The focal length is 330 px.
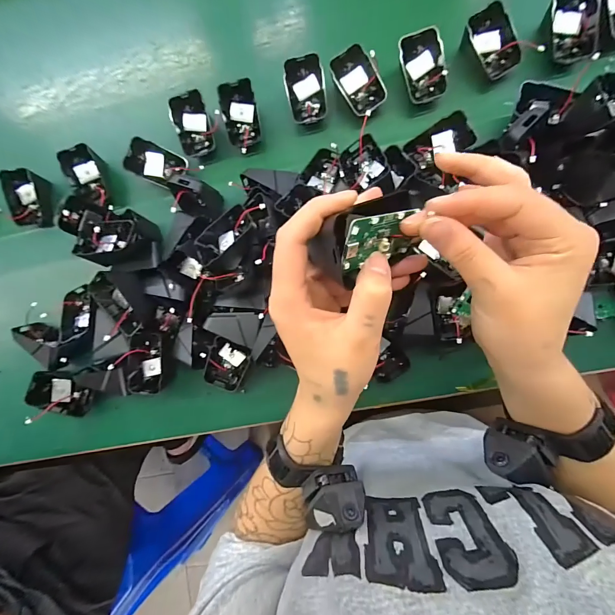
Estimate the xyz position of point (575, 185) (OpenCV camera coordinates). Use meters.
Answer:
(0.266, -0.122, 0.327)

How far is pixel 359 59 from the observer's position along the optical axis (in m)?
0.374

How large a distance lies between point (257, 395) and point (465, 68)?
1.488 ft

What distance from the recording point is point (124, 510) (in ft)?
1.786

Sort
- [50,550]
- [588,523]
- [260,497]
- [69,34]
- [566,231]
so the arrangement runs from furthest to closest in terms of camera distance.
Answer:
[69,34], [50,550], [260,497], [588,523], [566,231]

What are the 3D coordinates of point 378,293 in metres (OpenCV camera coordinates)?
(0.038, -0.007, 0.174)

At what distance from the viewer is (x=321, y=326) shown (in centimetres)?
19.3

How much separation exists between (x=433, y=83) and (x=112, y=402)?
1.796 feet

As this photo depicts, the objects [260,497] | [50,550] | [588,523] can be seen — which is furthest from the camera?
[50,550]

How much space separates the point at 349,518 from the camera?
226 mm

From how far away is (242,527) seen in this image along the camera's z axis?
296 millimetres

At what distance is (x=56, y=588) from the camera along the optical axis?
442mm

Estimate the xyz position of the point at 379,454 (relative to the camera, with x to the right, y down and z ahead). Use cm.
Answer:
(8.1, 16.5, 36.9)

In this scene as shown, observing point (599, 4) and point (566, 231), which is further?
point (599, 4)

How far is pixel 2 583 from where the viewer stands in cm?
41.9

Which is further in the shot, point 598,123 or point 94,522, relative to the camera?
point 94,522

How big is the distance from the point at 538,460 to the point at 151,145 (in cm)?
49.9

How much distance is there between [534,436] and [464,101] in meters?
0.369

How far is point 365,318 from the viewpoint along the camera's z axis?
0.587ft

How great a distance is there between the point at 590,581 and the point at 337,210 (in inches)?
9.26

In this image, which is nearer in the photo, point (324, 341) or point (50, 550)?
point (324, 341)

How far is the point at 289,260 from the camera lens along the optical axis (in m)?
0.182

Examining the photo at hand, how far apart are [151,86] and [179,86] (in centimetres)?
3.7
